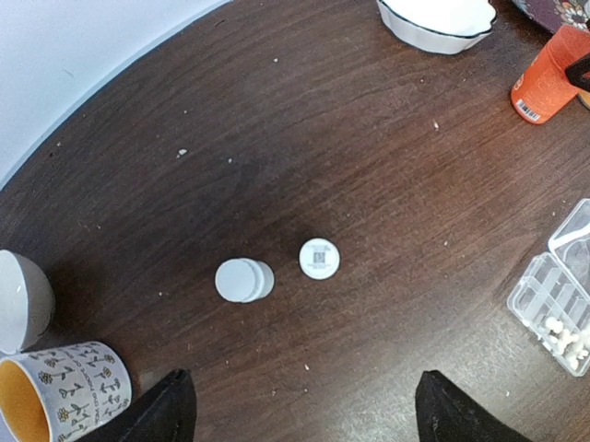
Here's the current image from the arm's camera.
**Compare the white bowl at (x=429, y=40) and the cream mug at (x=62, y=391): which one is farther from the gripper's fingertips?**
The white bowl.

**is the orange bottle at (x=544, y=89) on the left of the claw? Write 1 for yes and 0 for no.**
0

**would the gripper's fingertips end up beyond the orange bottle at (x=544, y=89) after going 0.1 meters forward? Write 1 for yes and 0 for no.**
0

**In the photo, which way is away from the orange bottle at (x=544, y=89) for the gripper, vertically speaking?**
Down.

